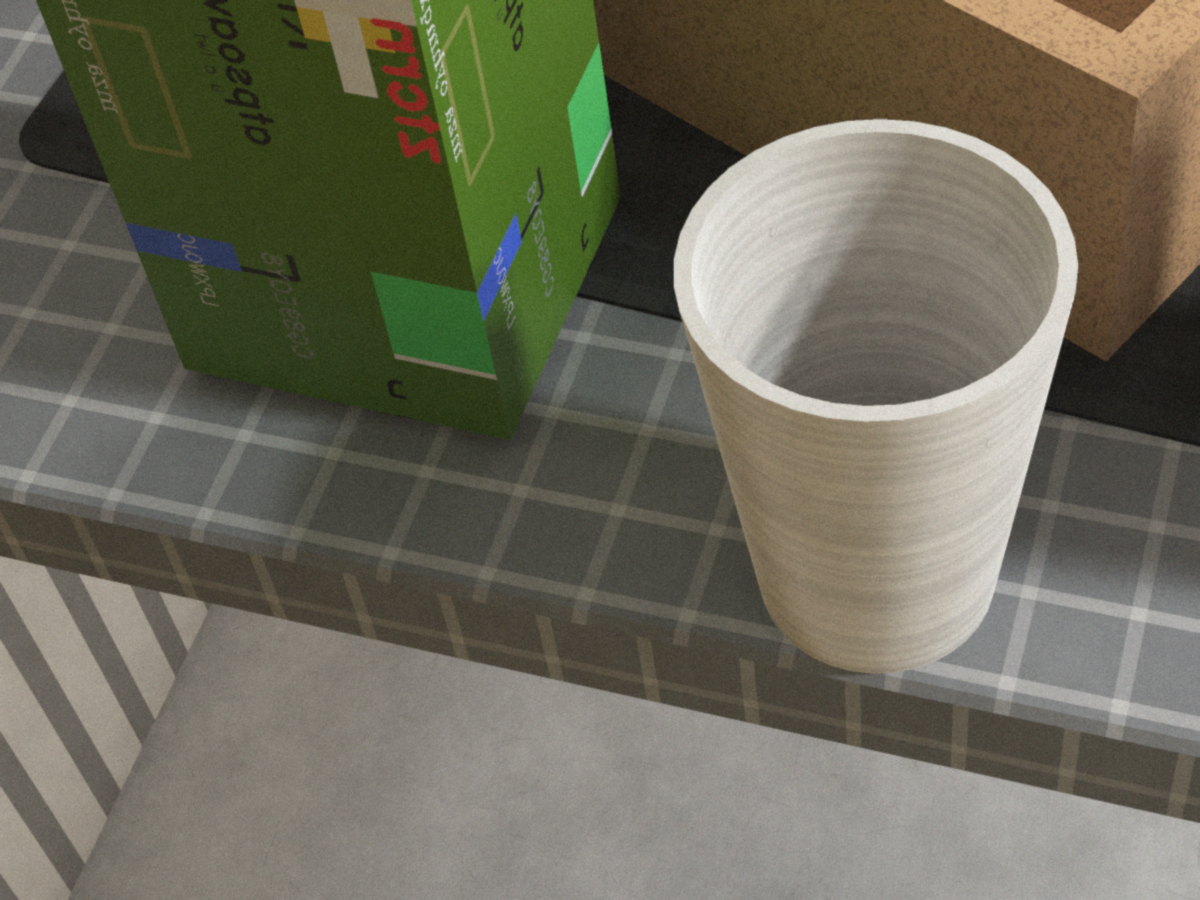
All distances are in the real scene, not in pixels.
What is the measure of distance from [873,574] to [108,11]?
0.168 metres

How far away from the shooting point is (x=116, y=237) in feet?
1.681

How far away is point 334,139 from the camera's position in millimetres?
402

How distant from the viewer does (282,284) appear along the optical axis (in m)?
0.445

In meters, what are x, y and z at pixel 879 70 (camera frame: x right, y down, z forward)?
(0.056, -0.076, 0.449)

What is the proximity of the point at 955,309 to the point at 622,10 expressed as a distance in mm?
137

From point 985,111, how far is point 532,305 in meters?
0.099

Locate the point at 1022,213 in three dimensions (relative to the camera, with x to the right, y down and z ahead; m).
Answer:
(0.071, -0.040, 0.373)

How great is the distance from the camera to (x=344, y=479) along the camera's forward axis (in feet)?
1.520

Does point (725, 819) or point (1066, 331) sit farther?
point (725, 819)

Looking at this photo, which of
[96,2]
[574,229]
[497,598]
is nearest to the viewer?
[96,2]

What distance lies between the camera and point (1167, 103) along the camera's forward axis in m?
0.412

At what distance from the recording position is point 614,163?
491 millimetres

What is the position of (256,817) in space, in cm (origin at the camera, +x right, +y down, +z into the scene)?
(-20.6, 22.0, 133.4)

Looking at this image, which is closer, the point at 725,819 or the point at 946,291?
the point at 946,291

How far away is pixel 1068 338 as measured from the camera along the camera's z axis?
1.520 ft

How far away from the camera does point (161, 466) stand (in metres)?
0.470

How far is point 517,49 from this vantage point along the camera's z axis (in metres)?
0.418

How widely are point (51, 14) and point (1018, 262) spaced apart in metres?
0.178

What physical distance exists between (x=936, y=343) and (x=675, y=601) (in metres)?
0.073

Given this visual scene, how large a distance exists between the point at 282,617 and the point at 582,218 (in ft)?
0.350

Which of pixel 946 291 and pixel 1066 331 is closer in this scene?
pixel 946 291

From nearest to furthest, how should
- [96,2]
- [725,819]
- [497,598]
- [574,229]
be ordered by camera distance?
[96,2]
[497,598]
[574,229]
[725,819]
